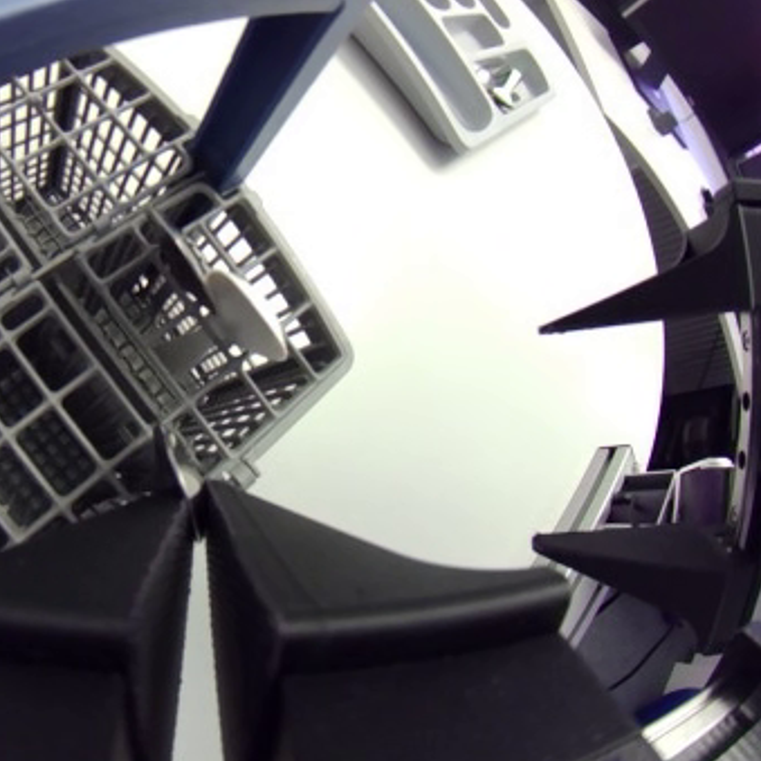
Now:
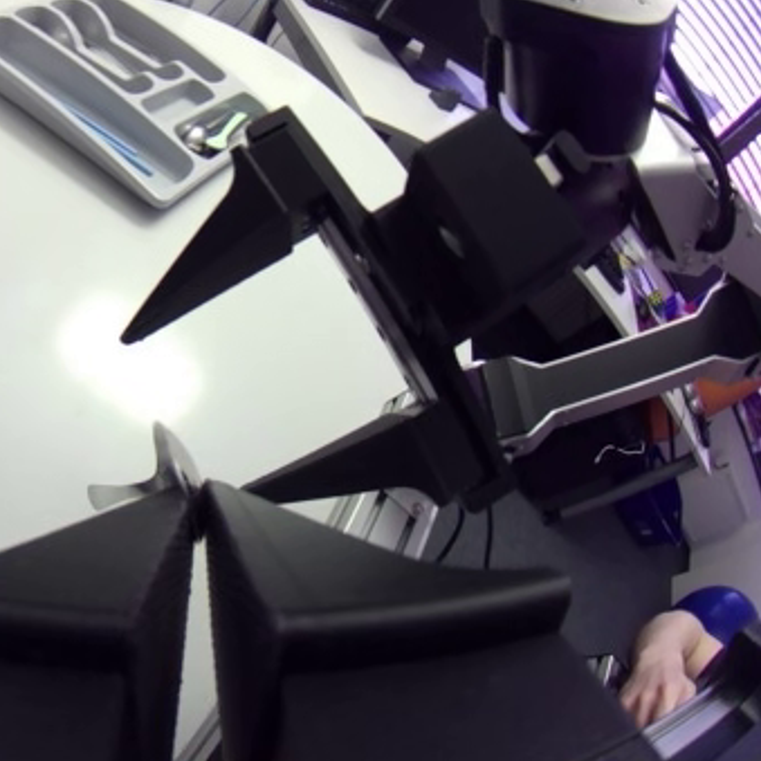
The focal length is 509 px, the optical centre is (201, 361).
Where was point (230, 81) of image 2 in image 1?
[514, 31]
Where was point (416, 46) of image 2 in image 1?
[641, 51]
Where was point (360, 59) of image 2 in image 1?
[595, 49]
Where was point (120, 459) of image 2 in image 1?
[378, 463]
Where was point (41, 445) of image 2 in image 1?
[295, 428]
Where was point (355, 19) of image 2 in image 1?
[591, 5]
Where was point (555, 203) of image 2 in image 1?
moved
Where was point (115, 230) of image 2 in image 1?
[405, 160]
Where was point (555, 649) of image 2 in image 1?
on the gripper
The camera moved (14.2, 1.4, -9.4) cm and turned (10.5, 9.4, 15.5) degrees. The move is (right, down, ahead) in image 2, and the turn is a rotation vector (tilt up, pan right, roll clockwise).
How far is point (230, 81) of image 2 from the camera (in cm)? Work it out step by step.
In image 1: (514, 31)
Lens distortion: too large to triangulate
Estimated depth ~ 62.0 cm
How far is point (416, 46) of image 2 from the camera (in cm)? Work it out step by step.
In image 1: (641, 51)
Lens distortion: too large to triangulate
Estimated depth ~ 120.3 cm
